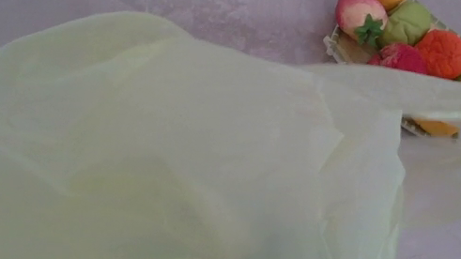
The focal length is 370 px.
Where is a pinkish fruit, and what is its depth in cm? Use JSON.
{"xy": [361, 17], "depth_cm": 41.2}
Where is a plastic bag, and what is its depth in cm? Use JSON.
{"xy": [111, 207], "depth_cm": 27.0}
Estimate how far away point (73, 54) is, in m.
0.248
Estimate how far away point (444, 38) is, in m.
0.423
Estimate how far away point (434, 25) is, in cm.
53.8
